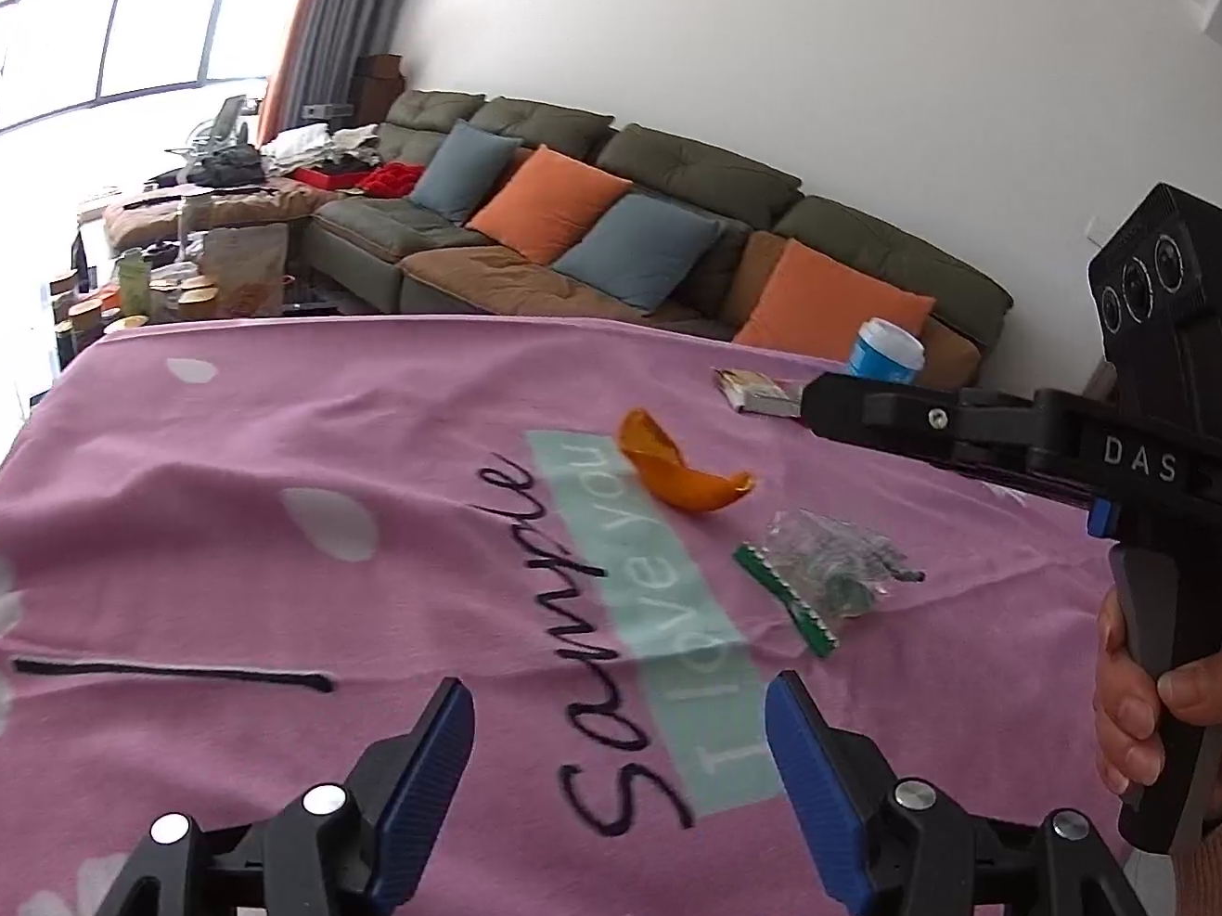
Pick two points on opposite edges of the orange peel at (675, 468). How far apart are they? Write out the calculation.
True size ≈ 6.1 cm
Edges: (616, 433), (731, 503)
Size in pixels = √((731 − 616)² + (503 − 433)²) = 135 px
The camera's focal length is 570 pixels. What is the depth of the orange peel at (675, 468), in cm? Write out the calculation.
Depth = focal length × true size ÷ size in pixels = 570 × 6.1 ÷ 135 = 25.8 cm
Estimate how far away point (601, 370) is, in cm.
33.4
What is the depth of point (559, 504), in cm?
23.2
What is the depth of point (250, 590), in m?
0.152
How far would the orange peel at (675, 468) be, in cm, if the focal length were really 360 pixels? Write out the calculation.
Depth = focal length × true size ÷ size in pixels = 360 × 6.1 ÷ 135 = 16.3 cm
